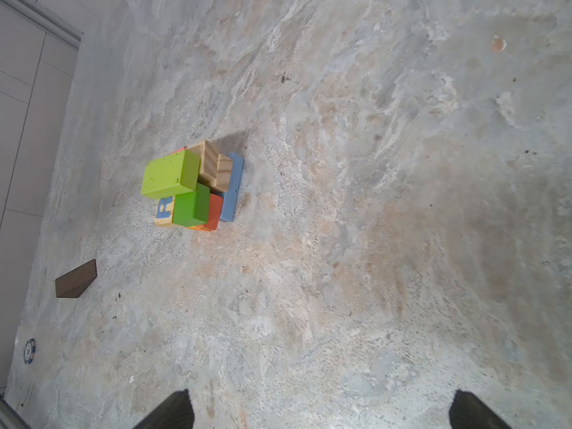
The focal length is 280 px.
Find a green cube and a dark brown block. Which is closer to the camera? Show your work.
Green cube: at (169, 172), depth ~ 23.5 cm
Dark brown block: at (73, 282), depth ~ 40.8 cm
Comparison: 23.5 < 40.8
Closer: green cube
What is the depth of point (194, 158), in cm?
23.5
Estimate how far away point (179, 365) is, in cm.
28.3
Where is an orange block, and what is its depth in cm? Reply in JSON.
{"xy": [216, 202], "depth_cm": 25.8}
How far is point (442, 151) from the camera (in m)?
0.18
